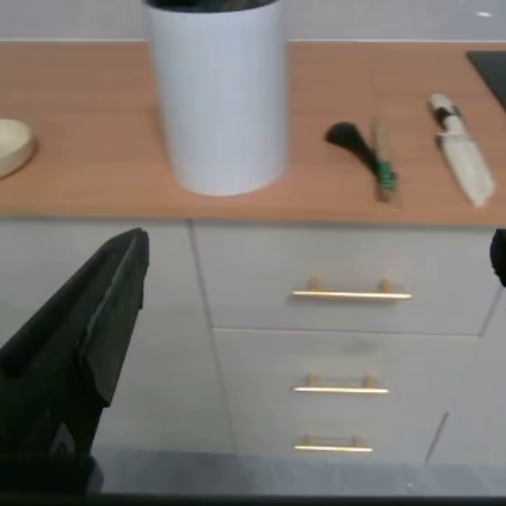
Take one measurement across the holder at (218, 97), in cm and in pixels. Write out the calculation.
Actual size ≈ 12.7 cm
Endpoints: (160, 99), (285, 95)
Size in pixels = sqrt((285 - 160)^2 + (99 - 95)^2) = 125 px
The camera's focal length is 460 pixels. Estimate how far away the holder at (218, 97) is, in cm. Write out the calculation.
Depth = focal length * actual size / size in pixels = 460 * 12.7 / 125 = 46.7 cm
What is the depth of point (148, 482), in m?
1.018
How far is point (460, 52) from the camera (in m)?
0.861
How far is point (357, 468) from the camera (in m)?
1.023
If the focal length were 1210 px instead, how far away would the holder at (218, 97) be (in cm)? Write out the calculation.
Depth = focal length * actual size / size in pixels = 1210 * 12.7 / 125 = 122.9 cm
